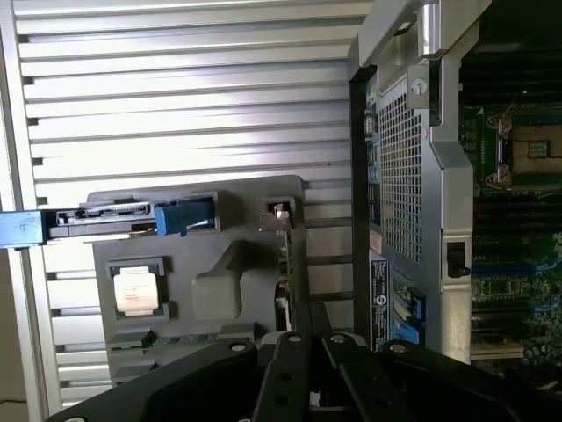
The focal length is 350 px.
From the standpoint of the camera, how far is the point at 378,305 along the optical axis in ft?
1.111

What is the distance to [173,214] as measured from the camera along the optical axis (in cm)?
19.6

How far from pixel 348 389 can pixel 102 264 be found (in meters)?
0.328

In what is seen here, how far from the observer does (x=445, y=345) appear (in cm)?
18.9

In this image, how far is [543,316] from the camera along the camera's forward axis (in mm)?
346

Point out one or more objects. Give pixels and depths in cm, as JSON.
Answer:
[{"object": "grey holder", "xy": [219, 281], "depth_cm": 20.9}, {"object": "open computer case", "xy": [413, 176], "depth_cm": 22.1}, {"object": "cpu", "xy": [136, 289], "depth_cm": 33.3}, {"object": "hard drive", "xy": [97, 218], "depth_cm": 19.7}, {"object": "slatted worktop", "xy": [176, 88], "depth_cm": 33.8}]

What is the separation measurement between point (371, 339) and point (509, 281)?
15.2cm

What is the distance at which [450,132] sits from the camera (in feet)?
0.636

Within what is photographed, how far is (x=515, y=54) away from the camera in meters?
0.324

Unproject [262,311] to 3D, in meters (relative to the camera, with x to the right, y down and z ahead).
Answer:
(-0.018, 0.097, 0.349)

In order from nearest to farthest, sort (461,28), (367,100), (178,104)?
(461,28) → (367,100) → (178,104)

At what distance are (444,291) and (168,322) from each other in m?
0.271

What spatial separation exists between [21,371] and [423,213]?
436 mm

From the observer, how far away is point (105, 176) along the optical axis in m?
0.345

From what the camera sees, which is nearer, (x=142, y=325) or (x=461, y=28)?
(x=461, y=28)

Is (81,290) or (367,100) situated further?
(81,290)

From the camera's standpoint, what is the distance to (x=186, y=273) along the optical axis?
1.136ft

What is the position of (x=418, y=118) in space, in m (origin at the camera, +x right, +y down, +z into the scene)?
(0.083, -0.058, 0.208)
